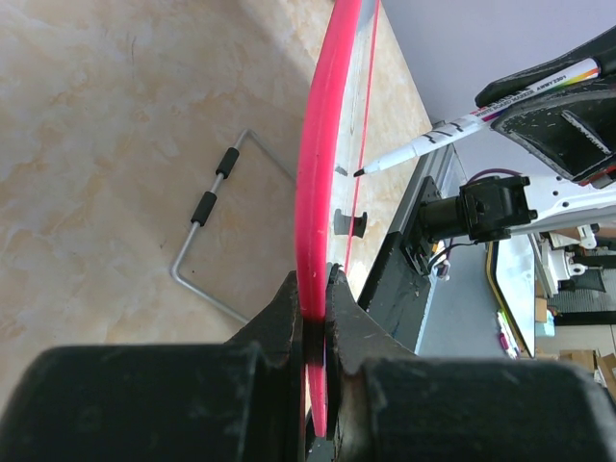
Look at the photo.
The distance from the camera to the marker @ column 462, row 125 is 20 cm.
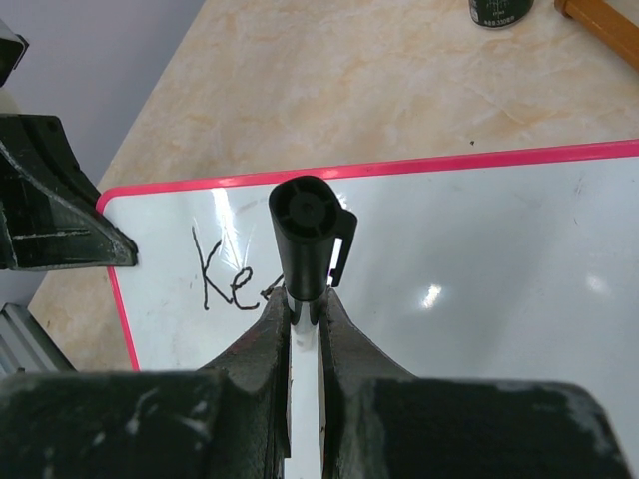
The distance from the camera to the marker @ column 304, row 234 is 7 cm.
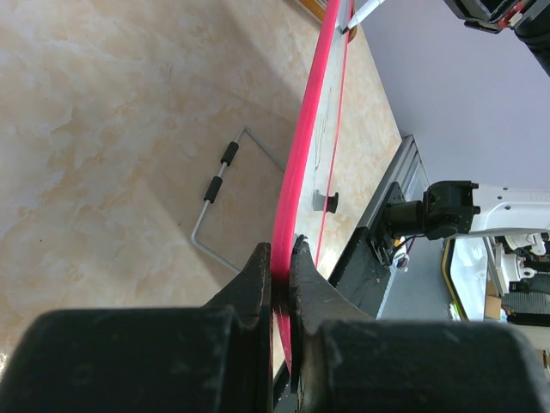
The distance from the camera to the spot at pixel column 467, row 132 is 77 cm.
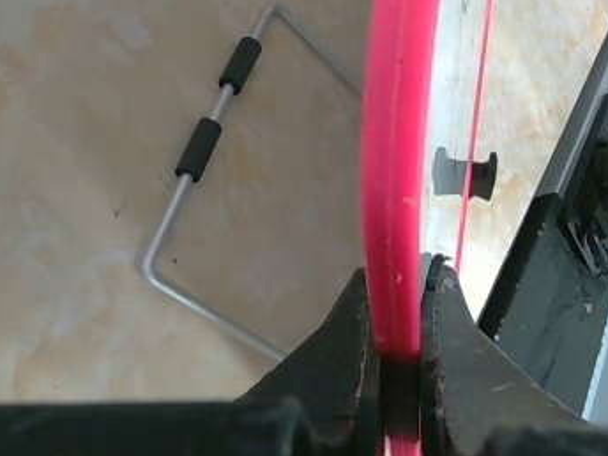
The distance from the camera to the spot at pixel column 41, row 135 is 25 cm.
